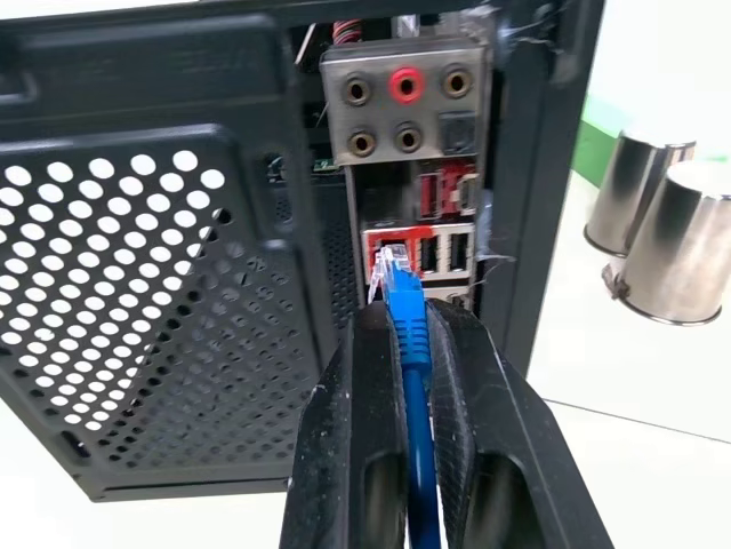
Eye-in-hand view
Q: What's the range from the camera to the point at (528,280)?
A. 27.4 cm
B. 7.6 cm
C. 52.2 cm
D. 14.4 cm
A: D
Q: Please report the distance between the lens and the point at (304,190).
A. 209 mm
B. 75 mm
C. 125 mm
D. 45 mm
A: C
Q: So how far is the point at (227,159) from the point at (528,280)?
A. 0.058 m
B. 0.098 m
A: B
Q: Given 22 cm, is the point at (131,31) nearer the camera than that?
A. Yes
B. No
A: A
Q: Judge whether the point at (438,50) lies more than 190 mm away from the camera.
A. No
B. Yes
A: A
